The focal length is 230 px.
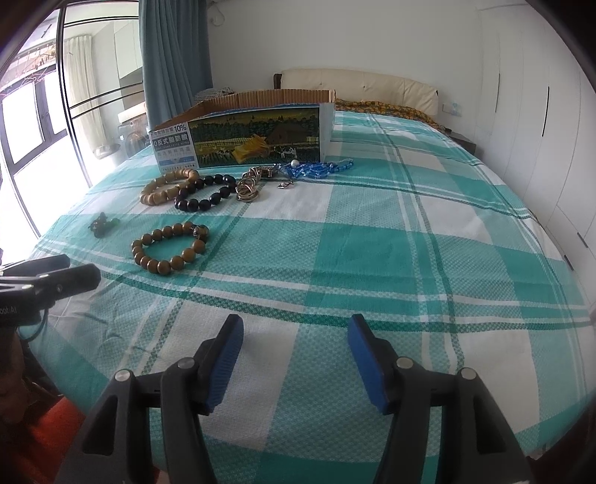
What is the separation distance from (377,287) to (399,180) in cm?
17.8

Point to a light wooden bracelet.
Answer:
(166,185)

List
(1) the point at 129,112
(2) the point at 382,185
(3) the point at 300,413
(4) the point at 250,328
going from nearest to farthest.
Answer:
(3) the point at 300,413, (4) the point at 250,328, (2) the point at 382,185, (1) the point at 129,112

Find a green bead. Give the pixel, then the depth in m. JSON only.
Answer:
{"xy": [114, 221], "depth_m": 0.223}

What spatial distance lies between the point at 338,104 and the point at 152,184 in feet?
6.80

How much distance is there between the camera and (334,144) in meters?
0.35

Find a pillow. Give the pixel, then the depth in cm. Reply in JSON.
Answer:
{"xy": [358, 88], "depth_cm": 171.4}

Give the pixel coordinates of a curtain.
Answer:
(175,60)

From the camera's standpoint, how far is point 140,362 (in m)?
0.11

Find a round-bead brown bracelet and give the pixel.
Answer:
(170, 248)

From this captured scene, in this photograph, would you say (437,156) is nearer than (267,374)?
No

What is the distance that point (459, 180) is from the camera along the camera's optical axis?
25.9cm

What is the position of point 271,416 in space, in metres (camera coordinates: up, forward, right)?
(-0.075, 0.088, -0.010)

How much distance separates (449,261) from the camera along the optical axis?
15.2 cm

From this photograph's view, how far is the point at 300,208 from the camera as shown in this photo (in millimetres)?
211

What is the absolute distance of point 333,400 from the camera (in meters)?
0.09

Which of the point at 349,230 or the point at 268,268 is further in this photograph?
the point at 349,230

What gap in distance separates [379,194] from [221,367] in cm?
21.8

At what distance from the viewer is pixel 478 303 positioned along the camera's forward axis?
0.395ft

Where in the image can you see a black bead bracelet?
(205, 194)

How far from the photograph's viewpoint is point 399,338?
0.11 metres

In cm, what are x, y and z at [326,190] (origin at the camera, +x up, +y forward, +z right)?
(7.2, 23.5, 3.5)

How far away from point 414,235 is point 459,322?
8.7 cm
